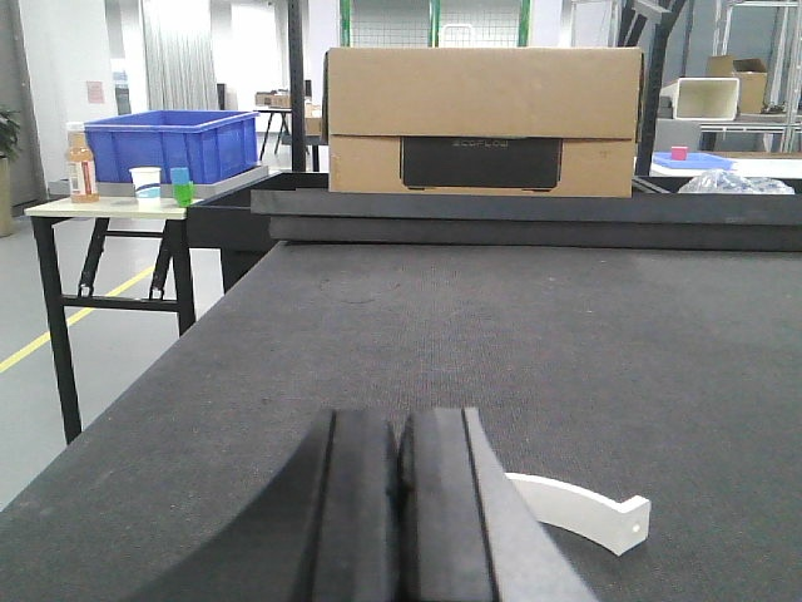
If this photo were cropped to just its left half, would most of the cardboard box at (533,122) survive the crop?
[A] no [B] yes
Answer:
A
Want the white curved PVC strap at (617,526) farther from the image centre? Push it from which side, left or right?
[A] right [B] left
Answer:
B
